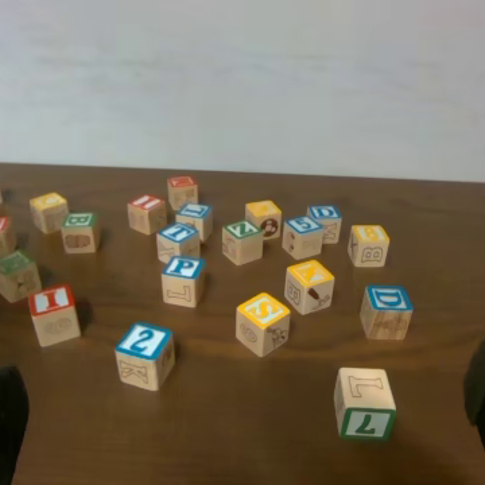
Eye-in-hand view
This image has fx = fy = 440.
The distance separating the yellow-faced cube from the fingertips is 214 millimetres.
